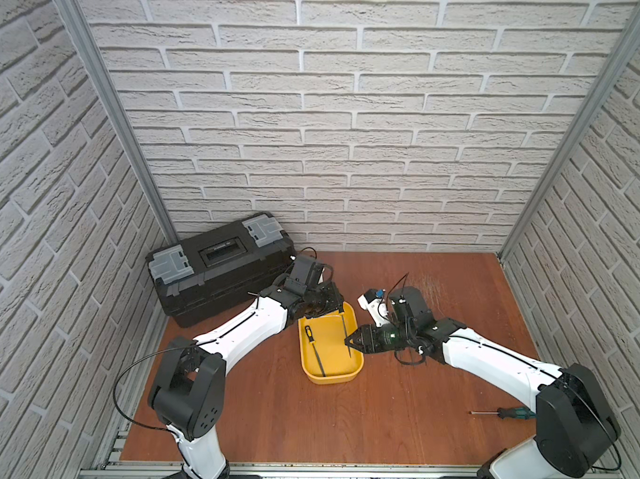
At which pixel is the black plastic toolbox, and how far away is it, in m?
(194, 280), 0.929 m
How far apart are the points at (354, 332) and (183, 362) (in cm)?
40.2
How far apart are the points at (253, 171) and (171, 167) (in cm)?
24.2
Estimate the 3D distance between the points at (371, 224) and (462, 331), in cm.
63.9
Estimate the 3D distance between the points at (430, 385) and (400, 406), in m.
0.108
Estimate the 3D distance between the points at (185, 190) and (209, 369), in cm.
79.3
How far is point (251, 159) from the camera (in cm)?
99.6
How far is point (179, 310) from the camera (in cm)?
93.5
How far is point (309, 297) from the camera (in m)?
0.745
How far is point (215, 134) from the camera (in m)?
0.937
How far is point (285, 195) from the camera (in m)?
1.090
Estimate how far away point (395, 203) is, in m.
1.116
